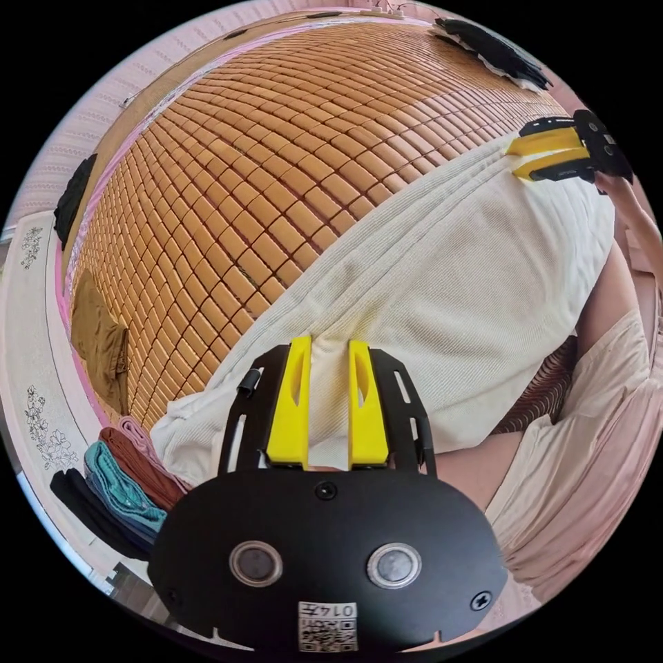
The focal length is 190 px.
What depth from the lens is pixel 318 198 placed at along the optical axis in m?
0.16

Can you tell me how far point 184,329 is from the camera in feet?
0.64

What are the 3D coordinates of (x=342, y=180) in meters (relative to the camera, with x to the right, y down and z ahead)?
(0.009, -0.152, 0.152)

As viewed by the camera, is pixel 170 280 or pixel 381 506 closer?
pixel 381 506

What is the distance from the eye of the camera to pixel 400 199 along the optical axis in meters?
0.14

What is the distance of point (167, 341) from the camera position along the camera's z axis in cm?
20.1

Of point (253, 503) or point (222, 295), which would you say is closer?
point (253, 503)

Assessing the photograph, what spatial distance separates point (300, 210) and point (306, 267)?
0.06 metres

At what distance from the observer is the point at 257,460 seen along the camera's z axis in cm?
5.7

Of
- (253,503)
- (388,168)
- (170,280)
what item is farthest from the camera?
(170,280)

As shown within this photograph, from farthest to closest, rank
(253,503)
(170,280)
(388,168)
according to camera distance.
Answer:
(170,280), (388,168), (253,503)

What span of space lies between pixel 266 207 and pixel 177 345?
0.20 m

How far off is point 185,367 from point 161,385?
7.6cm

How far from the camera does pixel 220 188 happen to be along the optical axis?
16.3cm

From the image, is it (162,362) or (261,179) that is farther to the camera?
(162,362)

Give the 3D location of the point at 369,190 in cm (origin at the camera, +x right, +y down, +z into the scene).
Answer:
(3.4, -13.9, 15.1)

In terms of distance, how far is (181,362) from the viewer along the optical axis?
0.669ft

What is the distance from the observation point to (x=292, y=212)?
6.34 inches

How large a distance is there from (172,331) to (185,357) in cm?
3.9

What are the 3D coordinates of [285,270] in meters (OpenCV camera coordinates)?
(-0.044, -0.063, 0.171)

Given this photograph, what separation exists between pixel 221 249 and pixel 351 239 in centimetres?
13.6

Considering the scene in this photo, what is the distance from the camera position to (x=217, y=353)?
195mm

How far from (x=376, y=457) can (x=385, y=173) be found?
0.734ft
